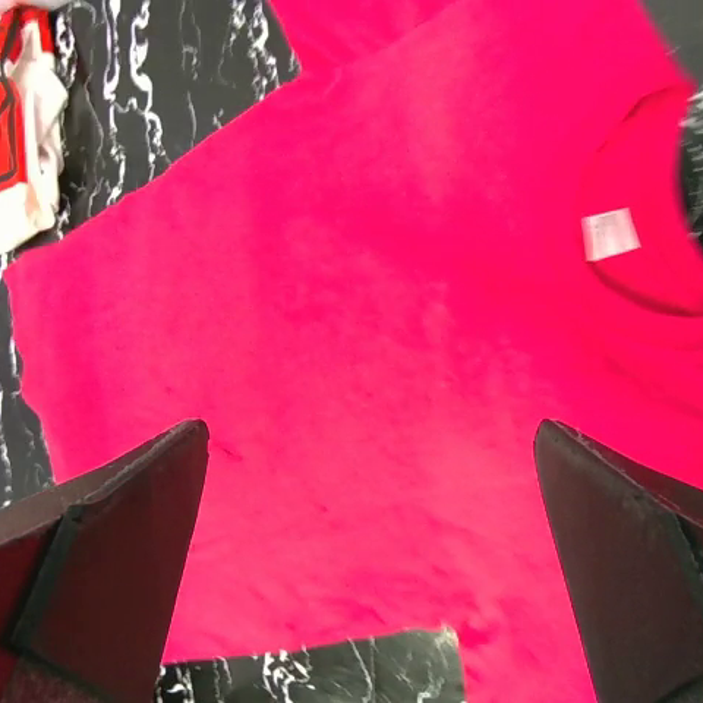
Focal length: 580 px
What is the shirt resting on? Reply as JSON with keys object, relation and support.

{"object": "shirt", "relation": "on", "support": "black marble-patterned surface"}

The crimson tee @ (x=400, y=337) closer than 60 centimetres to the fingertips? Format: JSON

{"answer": true}

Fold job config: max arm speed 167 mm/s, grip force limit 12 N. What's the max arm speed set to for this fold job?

The max arm speed is 167 mm/s.

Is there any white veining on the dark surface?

Yes, white veins run through it.

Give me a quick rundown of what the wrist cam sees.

A bright pinkish-red shirt is spread out over a black surface with white marble-like veining, with its neckline and a small pale label toward the right. Two dark gripper fingers reach in from the lower left and lower right. A white and red item is partly visible at the upper left.

